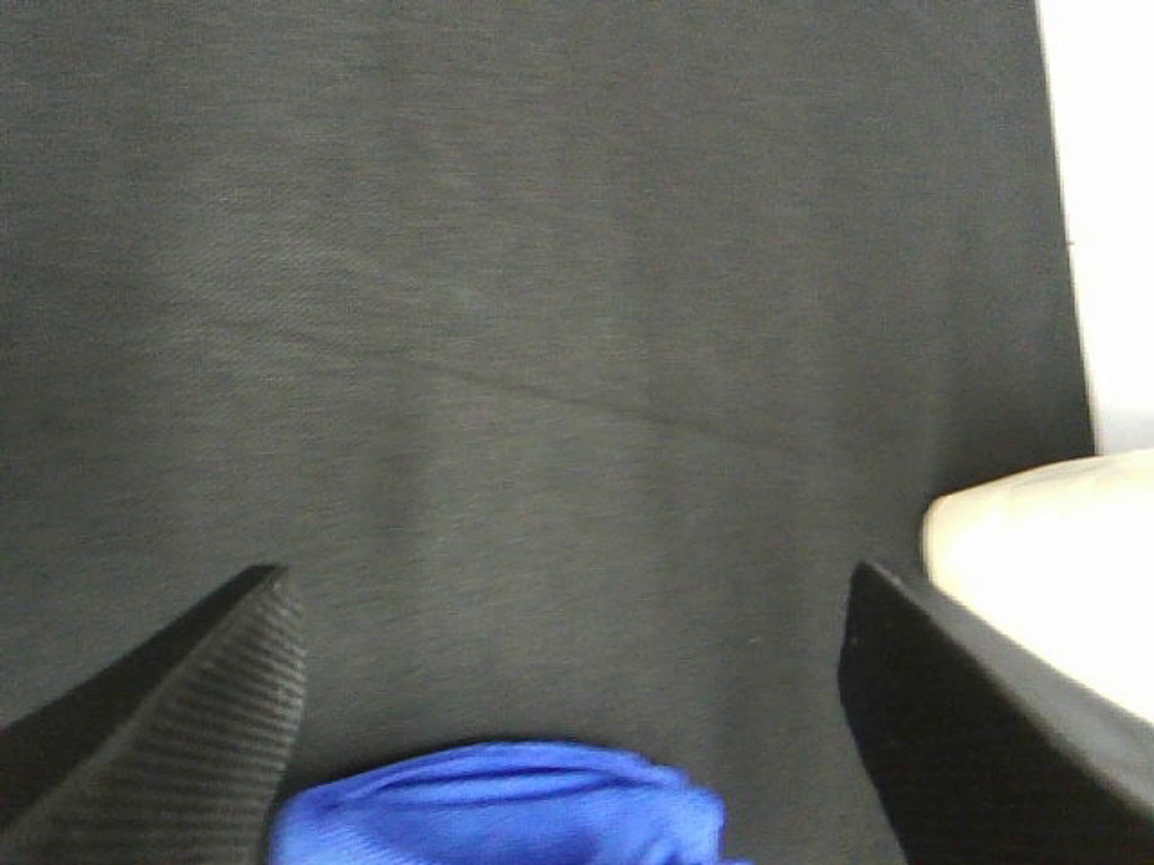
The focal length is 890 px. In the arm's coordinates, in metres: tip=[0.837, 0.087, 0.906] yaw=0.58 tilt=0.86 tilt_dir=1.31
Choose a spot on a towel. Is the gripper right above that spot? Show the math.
Towel: at (505, 804)
Where the gripper would land: (155, 579)
Error right in the picture ≈ 0.112 m
Error up in the picture ≈ -0.073 m
Picture right, in the arm's axes = (cos(yaw), sin(yaw)) = (cos(0.58), sin(0.58)) = (0.836, 0.548)
Picture up, in the arm's axes = (-sin(yaw), cos(yaw)) = (-0.548, 0.836)
Move = error right × picture right + error up × picture up = 0.112 × (0.836, 0.548) + (-0.073) × (-0.548, 0.836) = (0.134, 0.000) m
Goal = tip + move = (0.837, 0.087) + (0.134, 0.000) = (0.971, 0.087) m
Distance to move = √(0.134² + 0.000²) = 0.134 m
Lined up (within 0.02 m)? 0.134 ≥ 0.02, so no
